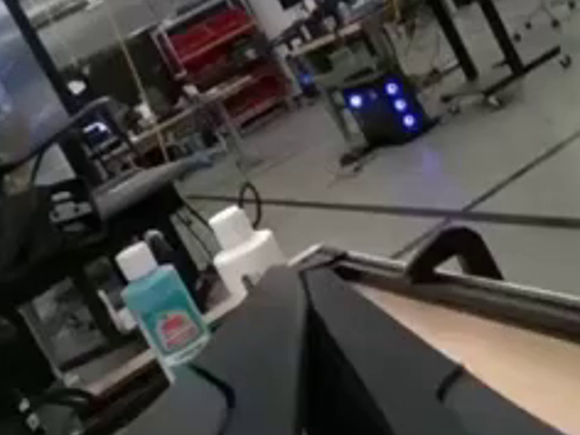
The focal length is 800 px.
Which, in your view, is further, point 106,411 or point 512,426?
point 106,411

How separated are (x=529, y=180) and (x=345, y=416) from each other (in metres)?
3.617

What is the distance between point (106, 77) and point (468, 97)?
2.353 meters

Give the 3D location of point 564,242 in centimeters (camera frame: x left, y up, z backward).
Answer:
(-93.8, -8.0, -284.7)

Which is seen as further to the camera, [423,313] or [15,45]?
[15,45]

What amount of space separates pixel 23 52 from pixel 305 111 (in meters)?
4.597

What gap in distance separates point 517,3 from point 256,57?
78.48 inches

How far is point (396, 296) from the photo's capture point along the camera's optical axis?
0.744 metres

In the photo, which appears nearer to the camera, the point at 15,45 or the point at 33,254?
the point at 33,254

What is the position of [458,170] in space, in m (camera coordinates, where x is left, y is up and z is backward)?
(-0.852, 0.244, -4.167)

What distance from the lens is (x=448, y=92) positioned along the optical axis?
5407 millimetres

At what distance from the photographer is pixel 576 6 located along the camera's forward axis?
220.47 inches

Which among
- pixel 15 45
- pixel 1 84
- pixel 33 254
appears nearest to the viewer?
pixel 33 254

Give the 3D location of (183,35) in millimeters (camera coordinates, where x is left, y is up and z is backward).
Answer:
(692, 1171, -5052)

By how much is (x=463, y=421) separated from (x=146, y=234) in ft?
3.933

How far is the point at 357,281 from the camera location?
32.25 inches

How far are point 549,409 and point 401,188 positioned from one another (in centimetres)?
392.9

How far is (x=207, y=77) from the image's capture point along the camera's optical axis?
514.7 cm

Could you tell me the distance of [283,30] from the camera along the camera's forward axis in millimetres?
5199

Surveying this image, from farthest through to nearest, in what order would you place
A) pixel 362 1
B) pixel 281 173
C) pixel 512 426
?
1. pixel 281 173
2. pixel 362 1
3. pixel 512 426

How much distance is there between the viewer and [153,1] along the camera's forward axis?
4.919m

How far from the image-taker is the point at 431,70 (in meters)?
5.573

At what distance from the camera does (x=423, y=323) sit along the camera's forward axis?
66.6 cm
